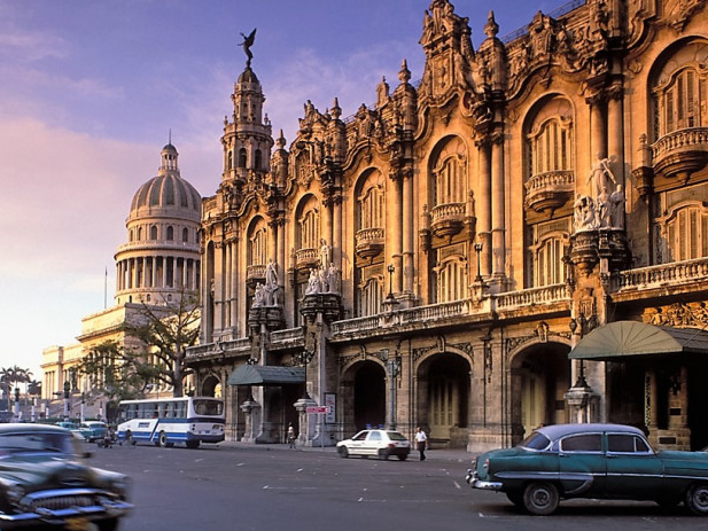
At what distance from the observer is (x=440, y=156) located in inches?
1975

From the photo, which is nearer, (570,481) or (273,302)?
(570,481)

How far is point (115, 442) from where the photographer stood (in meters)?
66.3

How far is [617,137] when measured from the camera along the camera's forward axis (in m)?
39.5

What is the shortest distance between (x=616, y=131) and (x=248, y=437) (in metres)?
32.5

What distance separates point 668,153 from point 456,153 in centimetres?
1402

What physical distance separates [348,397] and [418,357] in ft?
25.5

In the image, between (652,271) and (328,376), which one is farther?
(328,376)

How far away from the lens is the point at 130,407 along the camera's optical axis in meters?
65.2

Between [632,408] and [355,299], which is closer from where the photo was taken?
[632,408]

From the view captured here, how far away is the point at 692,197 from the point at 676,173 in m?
1.09

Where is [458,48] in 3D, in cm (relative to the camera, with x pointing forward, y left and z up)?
(4860, -513, 1065)

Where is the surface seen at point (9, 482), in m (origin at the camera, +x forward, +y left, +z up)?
(14.55, 5.10, -3.22)

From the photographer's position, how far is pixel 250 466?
34.7 metres

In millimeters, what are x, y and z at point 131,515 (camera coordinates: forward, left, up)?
(17865, 4044, -4545)

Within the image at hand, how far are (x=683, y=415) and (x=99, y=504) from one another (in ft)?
88.1

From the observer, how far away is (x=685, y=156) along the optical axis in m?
36.0

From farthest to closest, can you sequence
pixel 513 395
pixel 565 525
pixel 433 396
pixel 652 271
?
pixel 433 396 > pixel 513 395 > pixel 652 271 > pixel 565 525

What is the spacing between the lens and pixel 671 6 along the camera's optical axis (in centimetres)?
3779

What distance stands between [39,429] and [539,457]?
907cm

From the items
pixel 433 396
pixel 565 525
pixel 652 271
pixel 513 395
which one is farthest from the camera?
pixel 433 396

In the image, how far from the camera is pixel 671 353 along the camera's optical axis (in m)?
32.7

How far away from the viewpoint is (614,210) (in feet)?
124
